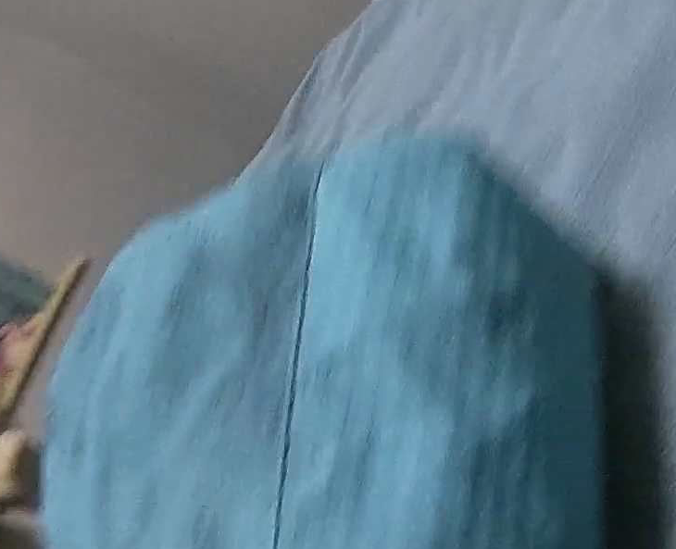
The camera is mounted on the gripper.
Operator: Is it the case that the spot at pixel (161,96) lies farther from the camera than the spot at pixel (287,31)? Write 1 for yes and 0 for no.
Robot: 1
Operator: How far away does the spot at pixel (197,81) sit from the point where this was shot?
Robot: 7.6 feet
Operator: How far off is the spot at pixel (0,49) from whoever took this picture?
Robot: 7.4 feet
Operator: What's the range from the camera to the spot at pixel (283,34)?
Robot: 6.8 feet
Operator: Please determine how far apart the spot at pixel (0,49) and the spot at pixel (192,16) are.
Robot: 2.5 feet
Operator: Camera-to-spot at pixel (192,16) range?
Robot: 6.9 feet
